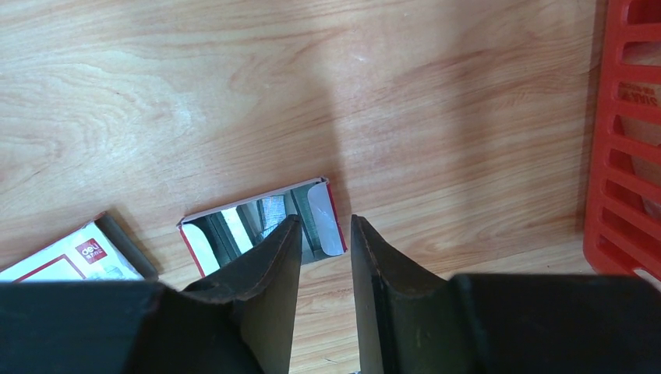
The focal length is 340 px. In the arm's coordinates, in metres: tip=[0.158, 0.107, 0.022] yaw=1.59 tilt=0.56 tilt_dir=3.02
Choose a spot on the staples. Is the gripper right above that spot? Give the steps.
Staples: at (273, 209)
Where the gripper would land: (313, 221)
Error right in the image ≈ -0.019 m
Error up in the image ≈ 0.004 m
Image right, in the arm's axes = (cos(yaw), sin(yaw)) = (cos(1.59), sin(1.59)) = (-0.019, 1.000)
Image up, in the arm's axes = (-sin(yaw), cos(yaw)) = (-1.000, -0.019)
Move = error right × image right + error up × image up = -0.019 × (-0.019, 1.000) + 0.004 × (-1.000, -0.019) = (-0.004, -0.019) m
New position = tip + move = (0.158, 0.107) + (-0.004, -0.019) = (0.154, 0.088) m
Distance to move = √((-0.004)² + (-0.019)²) = 0.019 m
Lined up (within 0.02 m)? 0.019 < 0.02, so yes
